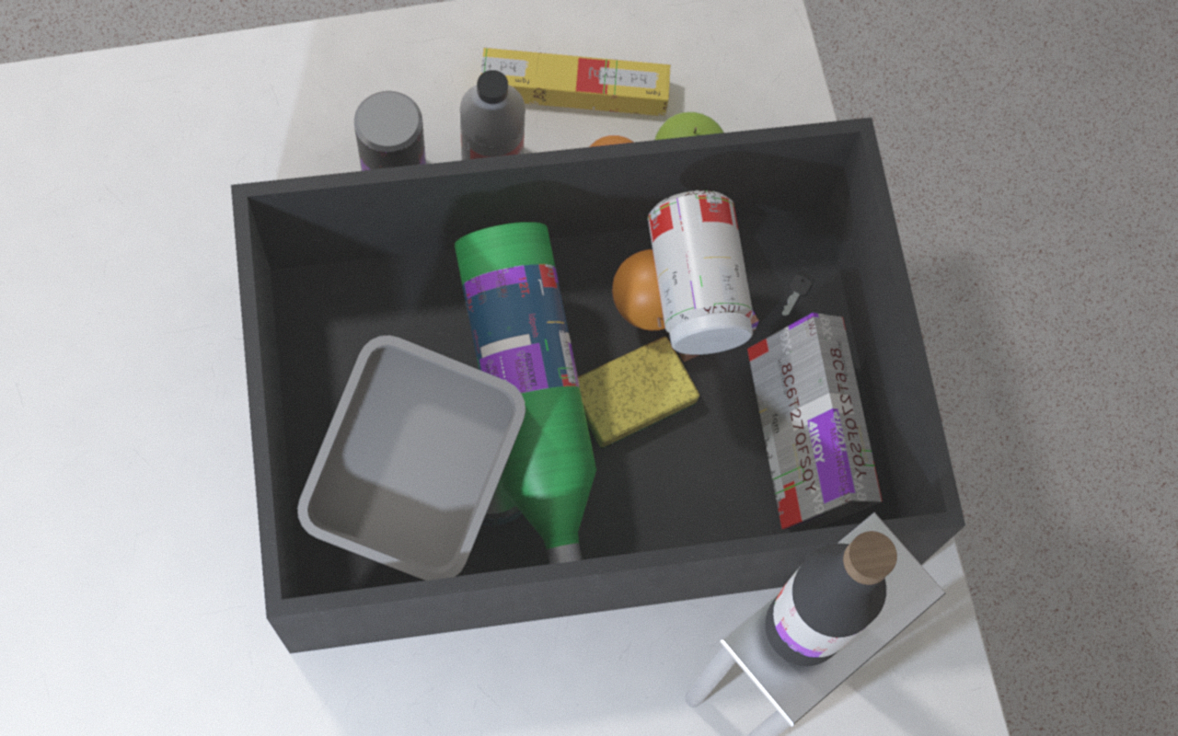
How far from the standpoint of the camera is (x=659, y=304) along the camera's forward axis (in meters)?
1.542

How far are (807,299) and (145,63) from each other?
73.1cm

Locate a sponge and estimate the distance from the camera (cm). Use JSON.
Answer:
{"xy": [635, 392], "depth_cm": 158.1}

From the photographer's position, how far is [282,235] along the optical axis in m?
1.561

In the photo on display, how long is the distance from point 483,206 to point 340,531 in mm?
347

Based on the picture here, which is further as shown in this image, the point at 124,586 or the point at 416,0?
the point at 416,0

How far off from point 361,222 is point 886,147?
1.125 metres

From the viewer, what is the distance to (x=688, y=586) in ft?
4.859

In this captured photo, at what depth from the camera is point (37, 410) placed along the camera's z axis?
5.149 feet

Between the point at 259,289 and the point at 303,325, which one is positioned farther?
the point at 303,325

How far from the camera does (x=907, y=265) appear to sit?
2381 mm

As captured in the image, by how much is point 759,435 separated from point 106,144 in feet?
2.392

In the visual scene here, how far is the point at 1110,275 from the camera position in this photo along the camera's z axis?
7.854ft

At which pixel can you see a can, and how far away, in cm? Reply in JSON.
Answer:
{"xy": [389, 132], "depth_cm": 155.7}

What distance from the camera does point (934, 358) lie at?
7.655ft

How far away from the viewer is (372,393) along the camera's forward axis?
4.739 feet

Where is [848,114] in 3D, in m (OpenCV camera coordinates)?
(0.392, -0.383, 2.460)

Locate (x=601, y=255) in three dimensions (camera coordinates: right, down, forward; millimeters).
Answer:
(13, -115, 1656)

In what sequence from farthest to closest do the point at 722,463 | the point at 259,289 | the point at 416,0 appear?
the point at 416,0 → the point at 722,463 → the point at 259,289
